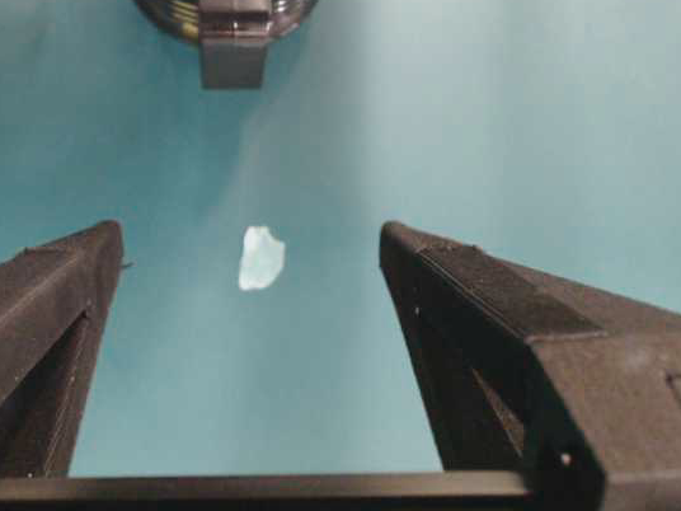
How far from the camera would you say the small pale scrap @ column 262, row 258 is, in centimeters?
22.9 cm
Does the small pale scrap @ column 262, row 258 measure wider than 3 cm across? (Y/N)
N
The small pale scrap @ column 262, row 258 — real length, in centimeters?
1.8 cm
